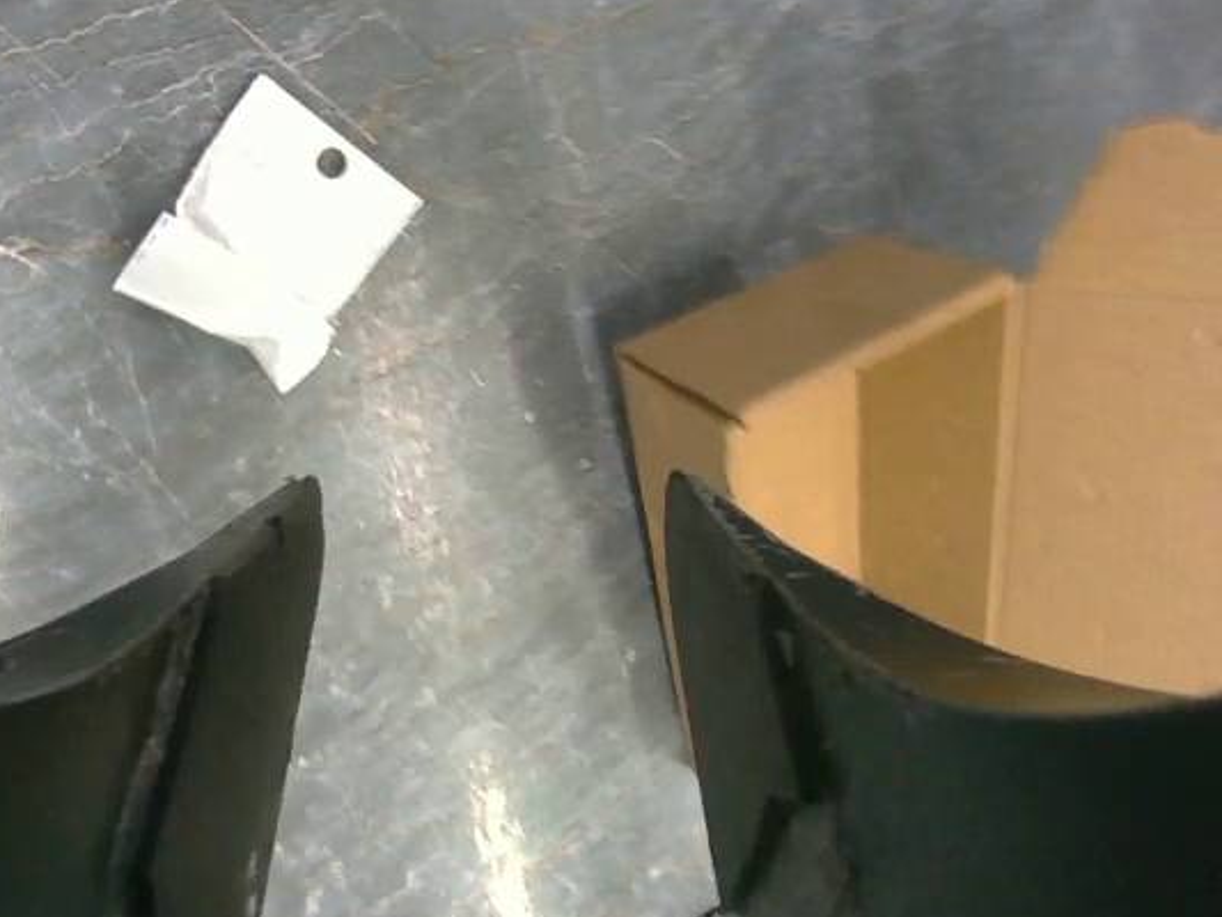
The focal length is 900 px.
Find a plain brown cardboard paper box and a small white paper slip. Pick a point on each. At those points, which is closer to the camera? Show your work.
Plain brown cardboard paper box: at (984, 441), depth: about 26.6 cm
Small white paper slip: at (287, 221), depth: about 23.5 cm
Depths: 23.5 < 26.6
Answer: small white paper slip
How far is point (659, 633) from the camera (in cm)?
31.2
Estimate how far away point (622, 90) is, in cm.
26.7
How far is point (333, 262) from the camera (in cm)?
24.2
